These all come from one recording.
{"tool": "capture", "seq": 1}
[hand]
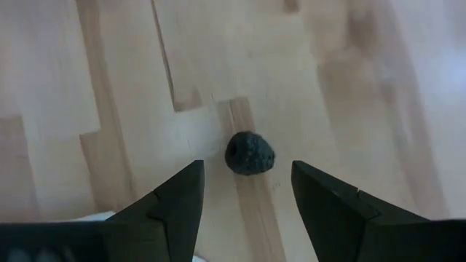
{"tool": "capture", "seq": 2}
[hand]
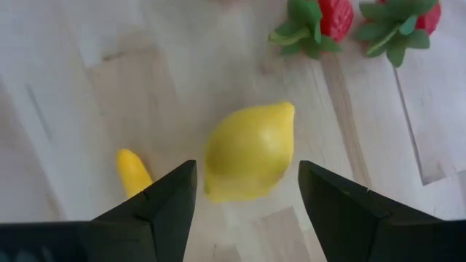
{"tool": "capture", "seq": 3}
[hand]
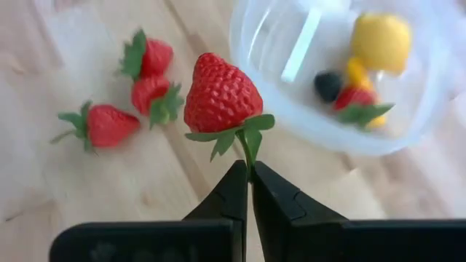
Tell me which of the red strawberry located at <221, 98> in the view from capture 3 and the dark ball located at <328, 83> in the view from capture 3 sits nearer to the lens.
The red strawberry is in front.
